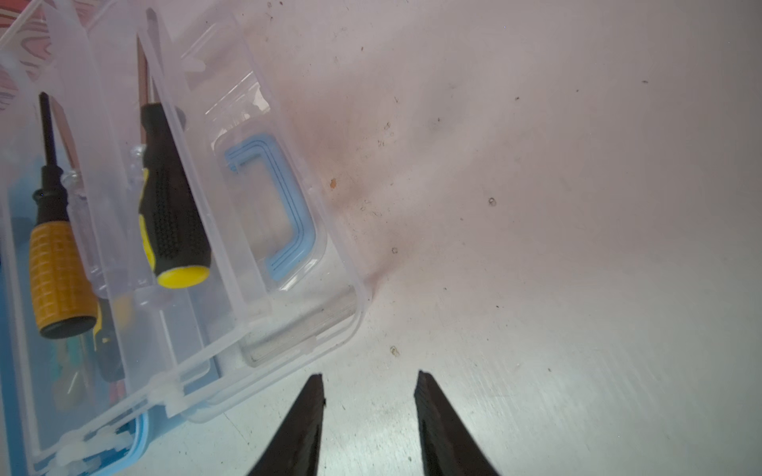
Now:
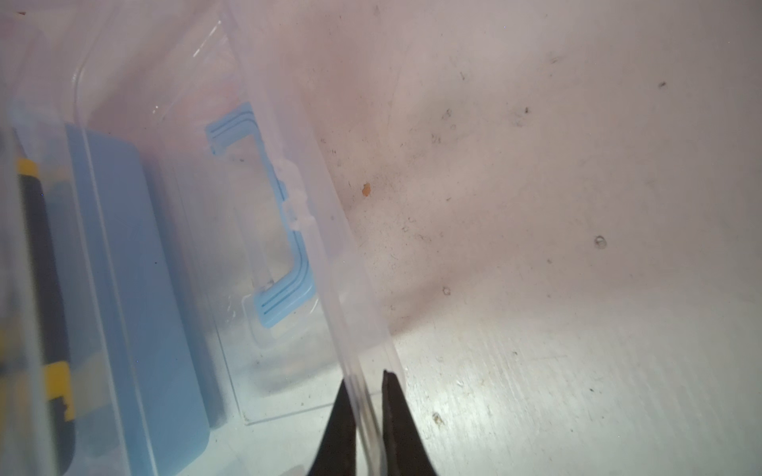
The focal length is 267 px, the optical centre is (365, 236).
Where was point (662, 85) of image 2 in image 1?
[517, 99]
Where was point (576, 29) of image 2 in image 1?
[465, 67]
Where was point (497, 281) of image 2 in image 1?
[428, 238]
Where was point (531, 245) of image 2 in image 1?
[449, 210]
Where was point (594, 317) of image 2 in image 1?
[493, 254]
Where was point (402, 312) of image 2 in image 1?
[363, 271]
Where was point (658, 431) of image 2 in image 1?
[541, 327]
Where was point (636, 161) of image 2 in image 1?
[508, 147]
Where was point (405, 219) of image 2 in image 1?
[362, 201]
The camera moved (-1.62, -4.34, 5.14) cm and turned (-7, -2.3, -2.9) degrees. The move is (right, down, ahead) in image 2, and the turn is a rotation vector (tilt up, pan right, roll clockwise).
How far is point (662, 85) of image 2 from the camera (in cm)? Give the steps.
Same point in image 1: (517, 99)
Lens distortion: small, but non-square pixels can throw off triangulation
Estimated depth ≈ 12.5 cm
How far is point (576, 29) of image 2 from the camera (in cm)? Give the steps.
Same point in image 1: (465, 67)
Lens distortion: small, but non-square pixels can throw off triangulation
Estimated depth ≈ 13.7 cm
